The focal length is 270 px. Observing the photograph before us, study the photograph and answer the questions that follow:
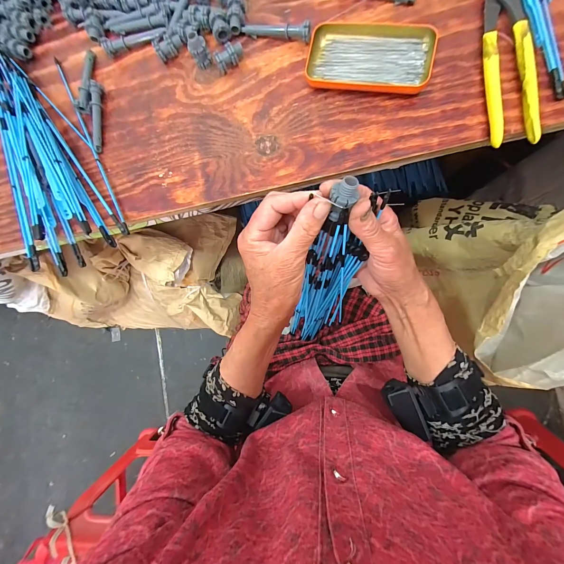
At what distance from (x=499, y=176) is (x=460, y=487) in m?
1.001

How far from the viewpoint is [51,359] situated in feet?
4.200

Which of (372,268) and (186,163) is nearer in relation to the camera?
(372,268)

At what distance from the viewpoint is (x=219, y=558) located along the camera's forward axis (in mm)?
174

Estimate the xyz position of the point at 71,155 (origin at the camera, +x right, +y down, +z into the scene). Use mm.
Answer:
(-311, -188, 398)

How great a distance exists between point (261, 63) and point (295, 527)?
49.8cm

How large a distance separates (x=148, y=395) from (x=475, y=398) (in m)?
1.322

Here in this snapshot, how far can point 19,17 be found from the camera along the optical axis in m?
0.416

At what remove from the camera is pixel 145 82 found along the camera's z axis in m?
0.392

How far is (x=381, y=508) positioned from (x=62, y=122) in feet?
2.024

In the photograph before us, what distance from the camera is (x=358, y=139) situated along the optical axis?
0.334 metres

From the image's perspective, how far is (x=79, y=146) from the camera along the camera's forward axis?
0.399 m

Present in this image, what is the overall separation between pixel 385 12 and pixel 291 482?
53.9cm

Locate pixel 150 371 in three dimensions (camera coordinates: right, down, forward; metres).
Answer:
(-0.601, 0.408, 1.230)

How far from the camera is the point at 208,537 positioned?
19.4 cm

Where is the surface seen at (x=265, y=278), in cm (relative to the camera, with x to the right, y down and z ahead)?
(-1.6, -0.3, 24.8)

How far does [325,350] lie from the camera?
18.70 inches

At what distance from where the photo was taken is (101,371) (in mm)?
1247

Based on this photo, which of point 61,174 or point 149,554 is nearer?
point 149,554

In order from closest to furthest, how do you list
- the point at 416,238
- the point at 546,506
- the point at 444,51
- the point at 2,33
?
the point at 546,506 → the point at 444,51 → the point at 2,33 → the point at 416,238

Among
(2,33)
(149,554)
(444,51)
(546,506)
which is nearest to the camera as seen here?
(149,554)

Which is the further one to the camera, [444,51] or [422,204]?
[422,204]

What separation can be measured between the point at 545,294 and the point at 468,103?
40.8cm
